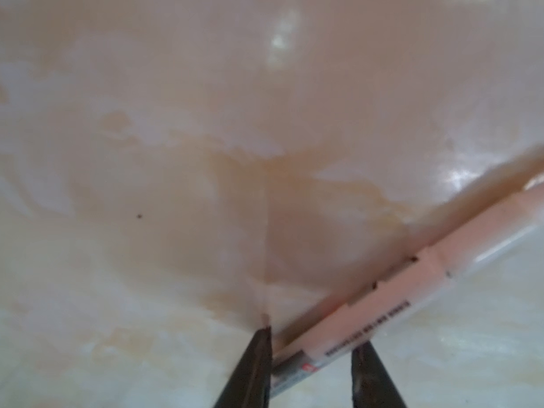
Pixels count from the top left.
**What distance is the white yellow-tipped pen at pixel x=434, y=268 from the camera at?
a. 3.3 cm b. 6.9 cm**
b

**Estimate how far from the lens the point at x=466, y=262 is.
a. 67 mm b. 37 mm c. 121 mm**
a

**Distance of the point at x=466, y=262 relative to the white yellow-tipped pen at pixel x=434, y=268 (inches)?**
0.3 in

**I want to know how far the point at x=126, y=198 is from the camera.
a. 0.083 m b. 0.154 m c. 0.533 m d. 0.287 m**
a

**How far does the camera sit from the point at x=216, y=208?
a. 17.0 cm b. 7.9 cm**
b

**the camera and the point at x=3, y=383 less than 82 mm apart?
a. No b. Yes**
a

